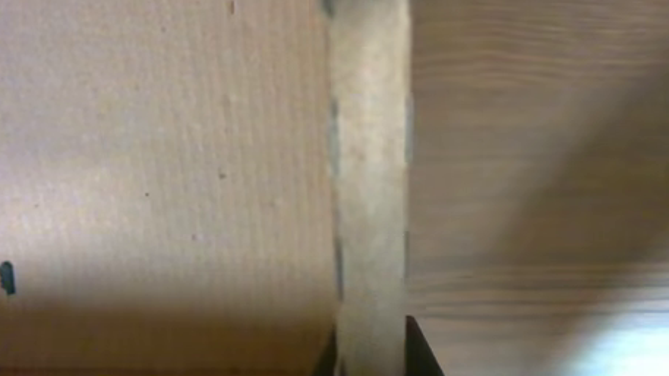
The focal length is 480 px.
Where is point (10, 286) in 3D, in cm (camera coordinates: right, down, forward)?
(-10.4, 3.2, 16.5)

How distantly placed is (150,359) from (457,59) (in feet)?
0.830

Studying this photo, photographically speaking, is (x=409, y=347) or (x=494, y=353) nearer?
(x=409, y=347)

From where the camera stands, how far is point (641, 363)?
32.8 cm

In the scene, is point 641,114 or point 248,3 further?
point 641,114

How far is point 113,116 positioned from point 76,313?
0.068 m

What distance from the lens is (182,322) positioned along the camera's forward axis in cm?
16.3

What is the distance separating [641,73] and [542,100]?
77mm

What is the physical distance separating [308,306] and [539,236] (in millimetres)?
224

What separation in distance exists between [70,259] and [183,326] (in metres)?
0.042

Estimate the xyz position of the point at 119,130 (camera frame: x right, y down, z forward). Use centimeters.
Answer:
(-6.4, -1.7, 14.9)

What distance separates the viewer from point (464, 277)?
324 mm

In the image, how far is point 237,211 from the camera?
0.152 meters

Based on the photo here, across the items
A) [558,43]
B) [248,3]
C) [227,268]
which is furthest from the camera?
[558,43]

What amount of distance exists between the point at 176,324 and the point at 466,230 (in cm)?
21.4

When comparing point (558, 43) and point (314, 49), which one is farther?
point (558, 43)

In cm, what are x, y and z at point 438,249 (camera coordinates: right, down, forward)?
(7.2, 4.2, 32.3)

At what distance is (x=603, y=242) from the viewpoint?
322 millimetres

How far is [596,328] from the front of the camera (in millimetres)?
326

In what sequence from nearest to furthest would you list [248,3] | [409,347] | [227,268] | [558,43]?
[409,347], [248,3], [227,268], [558,43]

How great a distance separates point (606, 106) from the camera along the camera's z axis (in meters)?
0.317

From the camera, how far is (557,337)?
0.326 m

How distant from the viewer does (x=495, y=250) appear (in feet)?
1.060
